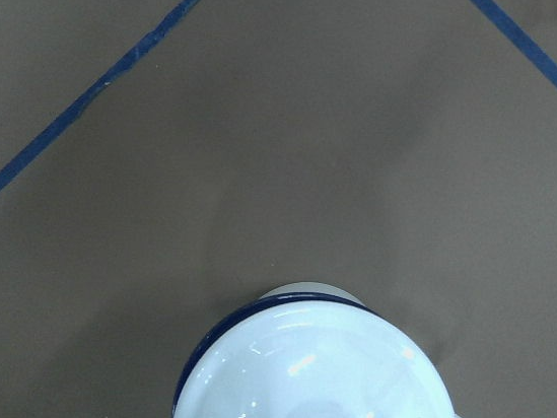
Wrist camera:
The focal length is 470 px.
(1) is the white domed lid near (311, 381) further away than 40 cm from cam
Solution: no
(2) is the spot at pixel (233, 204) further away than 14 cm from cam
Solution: yes
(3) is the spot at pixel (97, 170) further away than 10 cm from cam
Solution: yes
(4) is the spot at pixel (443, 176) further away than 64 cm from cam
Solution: no
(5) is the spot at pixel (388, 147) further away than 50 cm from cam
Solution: no
